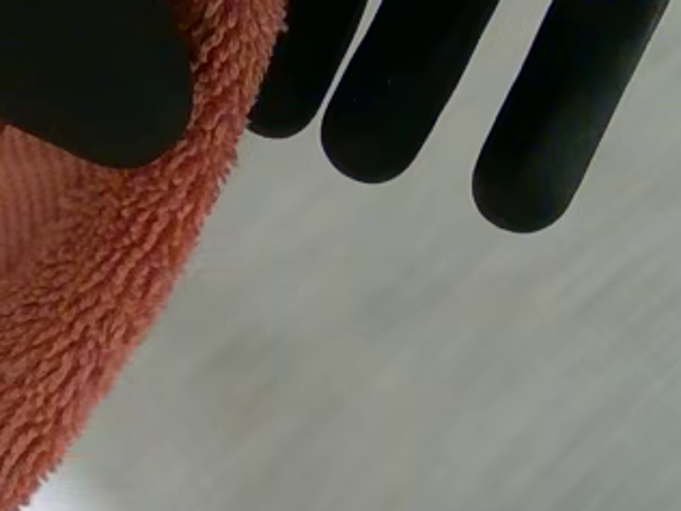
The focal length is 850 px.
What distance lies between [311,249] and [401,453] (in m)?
0.145

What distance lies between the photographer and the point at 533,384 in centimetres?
56.4

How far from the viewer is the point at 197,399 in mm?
560

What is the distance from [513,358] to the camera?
1.847 ft

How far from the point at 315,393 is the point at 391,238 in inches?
4.42

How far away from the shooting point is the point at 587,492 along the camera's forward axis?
56.7 centimetres

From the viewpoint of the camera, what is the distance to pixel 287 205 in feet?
1.823

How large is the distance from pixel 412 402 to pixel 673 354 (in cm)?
16.8

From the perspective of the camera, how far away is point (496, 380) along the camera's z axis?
0.563 meters

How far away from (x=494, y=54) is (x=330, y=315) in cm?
19.9

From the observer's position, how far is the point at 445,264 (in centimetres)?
55.9

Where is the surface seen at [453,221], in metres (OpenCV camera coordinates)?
(0.072, -0.023, 0.558)

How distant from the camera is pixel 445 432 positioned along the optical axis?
564 millimetres

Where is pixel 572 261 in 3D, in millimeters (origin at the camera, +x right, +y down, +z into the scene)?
(148, 3, 561)

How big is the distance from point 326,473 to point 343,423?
0.034 metres

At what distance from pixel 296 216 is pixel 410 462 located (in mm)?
175

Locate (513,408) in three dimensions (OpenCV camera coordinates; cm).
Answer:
(11.0, 9.8, 56.4)

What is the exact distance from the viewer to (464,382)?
56.3 centimetres
